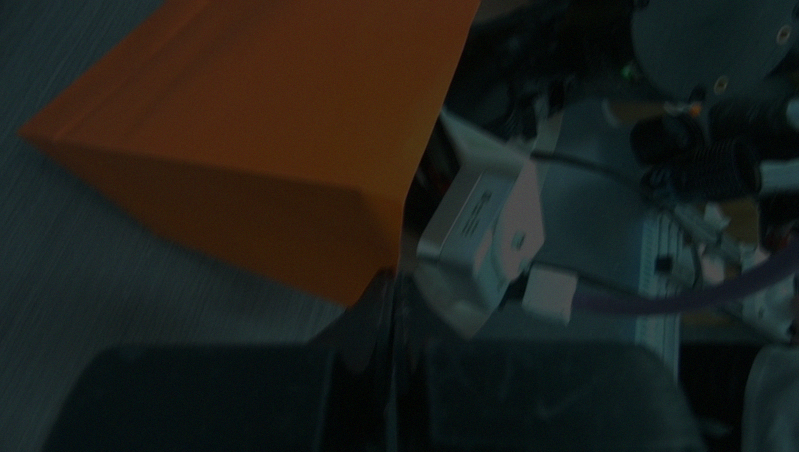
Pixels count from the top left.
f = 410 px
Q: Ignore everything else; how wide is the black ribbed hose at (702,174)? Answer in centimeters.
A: 7.9 cm
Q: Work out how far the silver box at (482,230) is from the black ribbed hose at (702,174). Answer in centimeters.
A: 63.5 cm
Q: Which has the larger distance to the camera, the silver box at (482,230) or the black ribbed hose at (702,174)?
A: The black ribbed hose
